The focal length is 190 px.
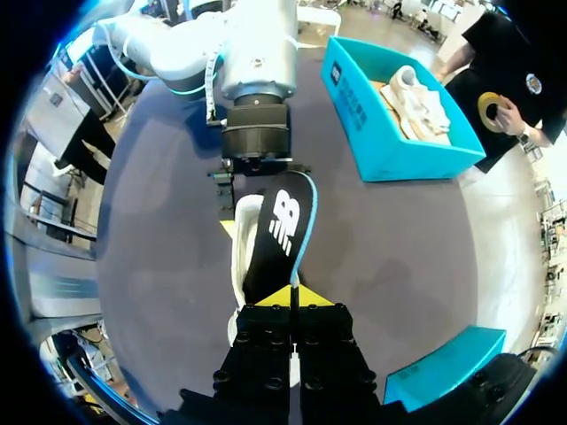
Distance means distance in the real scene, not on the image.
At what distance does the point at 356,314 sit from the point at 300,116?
0.412m

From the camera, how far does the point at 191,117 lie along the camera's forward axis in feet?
1.175

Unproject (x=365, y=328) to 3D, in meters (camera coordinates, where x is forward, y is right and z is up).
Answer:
(0.270, 0.122, -0.196)

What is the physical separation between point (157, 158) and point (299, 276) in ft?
1.312

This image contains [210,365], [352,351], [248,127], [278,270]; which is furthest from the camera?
[210,365]

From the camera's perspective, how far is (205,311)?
259 millimetres

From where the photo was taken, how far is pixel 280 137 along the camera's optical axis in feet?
0.519

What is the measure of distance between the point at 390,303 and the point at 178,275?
1.253 ft

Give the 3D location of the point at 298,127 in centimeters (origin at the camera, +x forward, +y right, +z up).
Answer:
(36.2, 0.5, 19.2)

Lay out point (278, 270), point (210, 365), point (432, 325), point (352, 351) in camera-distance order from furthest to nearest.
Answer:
1. point (432, 325)
2. point (210, 365)
3. point (278, 270)
4. point (352, 351)

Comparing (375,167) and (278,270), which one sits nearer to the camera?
(278,270)

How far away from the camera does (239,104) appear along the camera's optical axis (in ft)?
0.591

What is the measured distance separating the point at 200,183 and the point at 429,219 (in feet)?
1.557

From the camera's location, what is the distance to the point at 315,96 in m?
0.394

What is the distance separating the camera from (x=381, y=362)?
0.823ft

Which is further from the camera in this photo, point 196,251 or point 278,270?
point 196,251

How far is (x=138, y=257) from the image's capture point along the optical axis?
0.267 m

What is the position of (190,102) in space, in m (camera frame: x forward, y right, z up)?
(0.373, -0.286, 0.313)

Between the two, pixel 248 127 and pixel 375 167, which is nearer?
pixel 248 127

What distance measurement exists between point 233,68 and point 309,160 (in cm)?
22.0

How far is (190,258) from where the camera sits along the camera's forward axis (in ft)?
0.918

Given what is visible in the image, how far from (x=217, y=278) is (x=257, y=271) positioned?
123mm

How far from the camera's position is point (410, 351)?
0.842 feet
